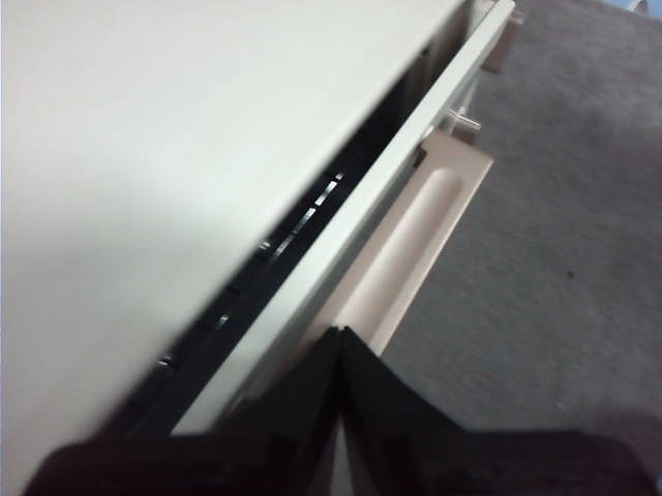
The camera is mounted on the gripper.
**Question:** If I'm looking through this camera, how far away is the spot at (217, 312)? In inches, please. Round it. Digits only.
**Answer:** 6

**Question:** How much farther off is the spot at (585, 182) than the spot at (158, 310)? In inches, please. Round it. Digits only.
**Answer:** 10

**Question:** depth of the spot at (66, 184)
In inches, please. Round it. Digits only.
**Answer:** 6

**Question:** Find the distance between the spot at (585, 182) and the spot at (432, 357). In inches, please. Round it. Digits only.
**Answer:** 8

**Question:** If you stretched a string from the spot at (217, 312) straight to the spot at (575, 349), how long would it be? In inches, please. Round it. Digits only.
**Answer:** 11

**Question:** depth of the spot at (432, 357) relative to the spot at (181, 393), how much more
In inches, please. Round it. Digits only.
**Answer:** 7

